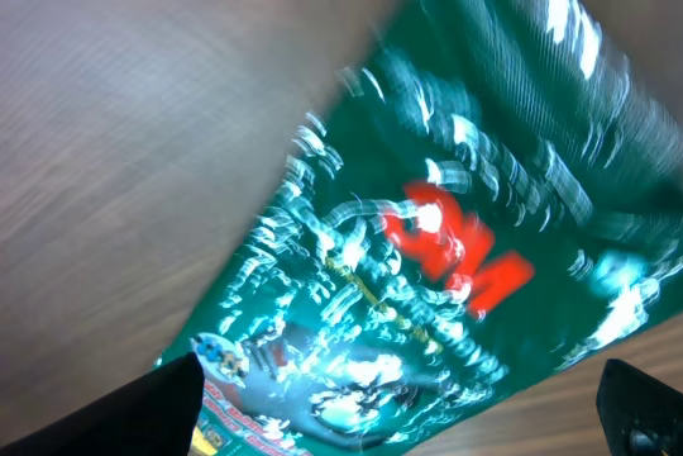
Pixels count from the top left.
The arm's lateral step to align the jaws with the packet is 0.032 metres to the right.
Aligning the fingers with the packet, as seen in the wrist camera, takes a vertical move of 0.003 metres up.
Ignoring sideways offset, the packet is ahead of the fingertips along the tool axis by 0.071 metres.
